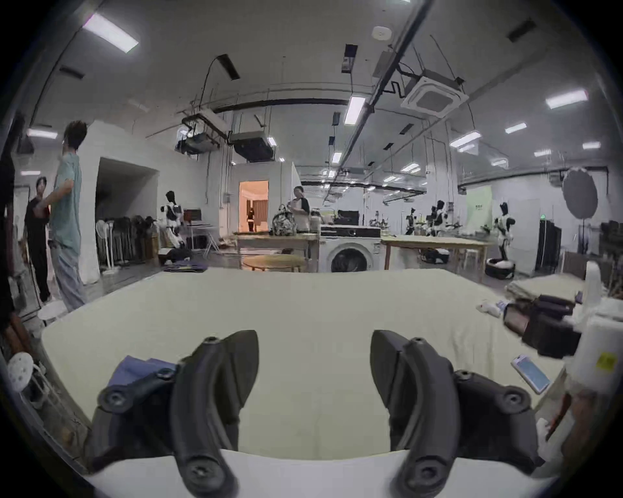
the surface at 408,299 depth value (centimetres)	74.5
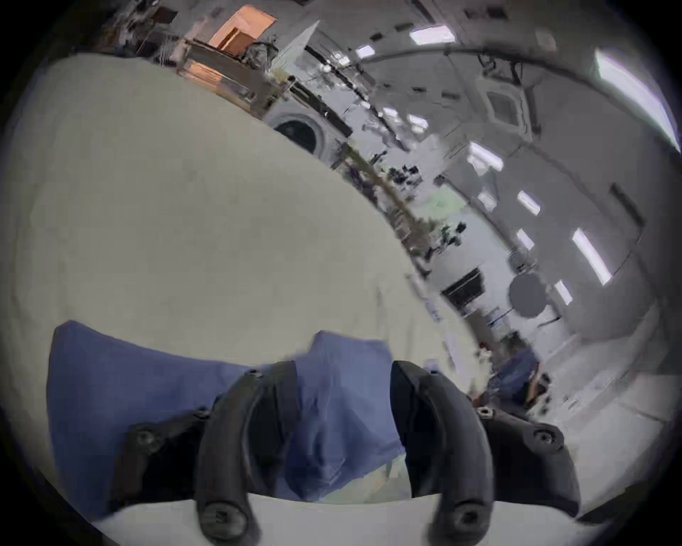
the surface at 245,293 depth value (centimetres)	19.5
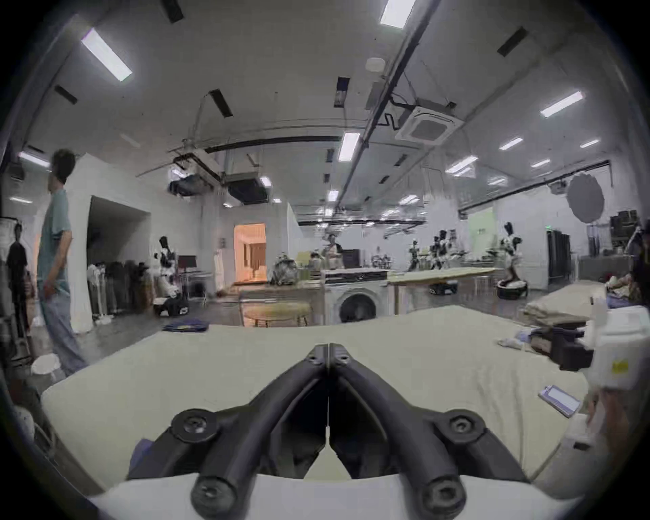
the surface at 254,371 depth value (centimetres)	59.3
